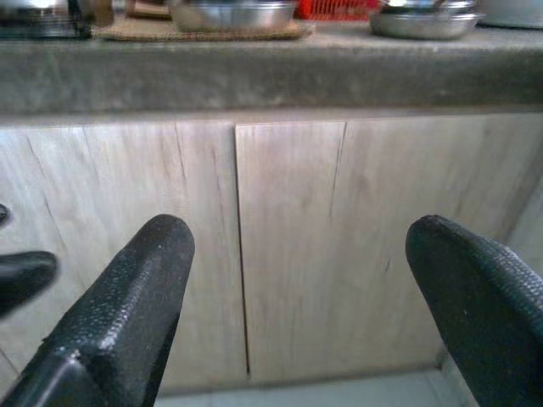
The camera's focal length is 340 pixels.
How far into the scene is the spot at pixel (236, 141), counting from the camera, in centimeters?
49 centimeters

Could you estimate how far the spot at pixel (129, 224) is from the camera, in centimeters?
54 centimeters

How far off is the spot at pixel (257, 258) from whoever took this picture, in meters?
0.62 meters

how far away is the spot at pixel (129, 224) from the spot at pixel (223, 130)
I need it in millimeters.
215 millimeters

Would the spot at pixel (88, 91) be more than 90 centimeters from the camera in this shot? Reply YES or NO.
NO

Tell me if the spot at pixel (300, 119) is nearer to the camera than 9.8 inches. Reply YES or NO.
NO

